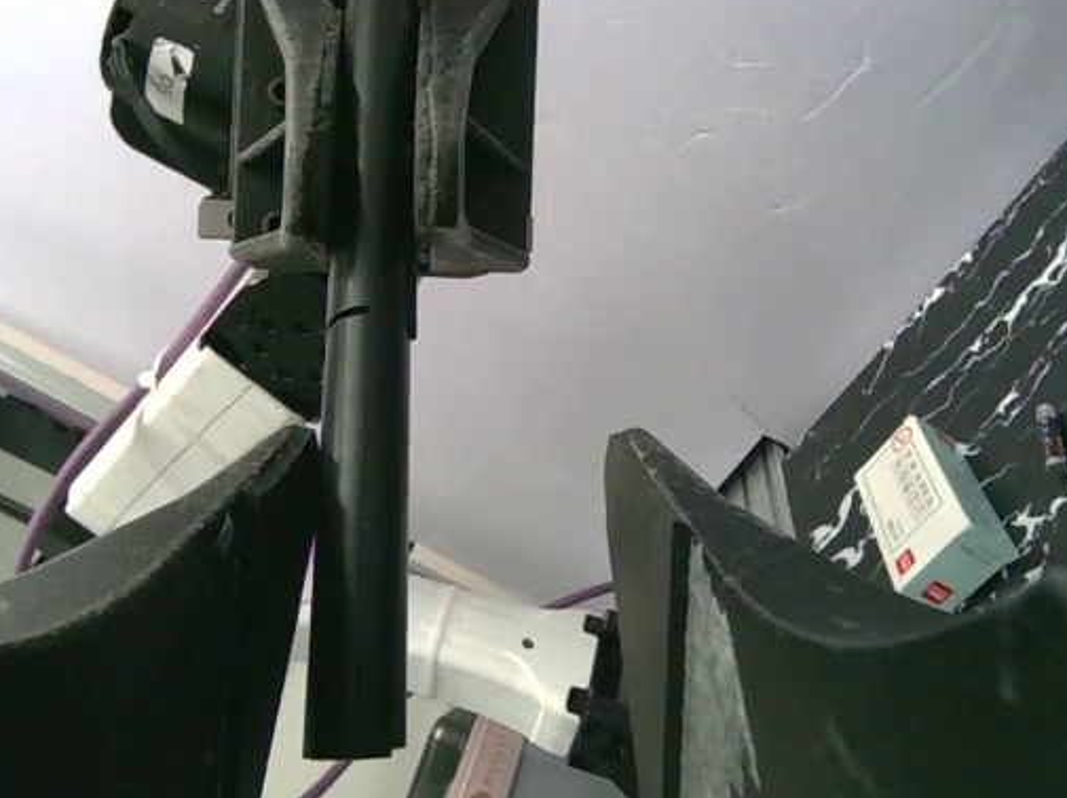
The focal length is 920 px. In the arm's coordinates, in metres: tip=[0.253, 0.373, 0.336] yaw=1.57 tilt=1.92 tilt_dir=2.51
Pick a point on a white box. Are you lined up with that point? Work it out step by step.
White box: pixel (943, 539)
Going straight down, the gripper lands: right of the picture
Gap right in the picture ≈ 0.008 m, ignoring height (the point only appears left of the landing spot because of the viewpoint)
Gap up in the picture ≈ 0.301 m
Picture right, in the arm's axes = (cos(yaw), sin(yaw)) = (cos(1.57), sin(1.57)) = (0.001, 1.000)
Picture up, in the arm's axes = (-sin(yaw), cos(yaw)) = (-1.000, 0.001)
Move = gap right × picture right + gap up × picture up = 0.008 × (0.001, 1.000) + 0.301 × (-1.000, 0.001) = (-0.301, 0.008) m
Goal = tip + move = (0.253, 0.373) + (-0.301, 0.008) = (-0.048, 0.381) m
Distance to move = √((-0.301)² + 0.008²) = 0.301 m
Lined up (within 0.02 m)? 0.301 ≥ 0.02, so no
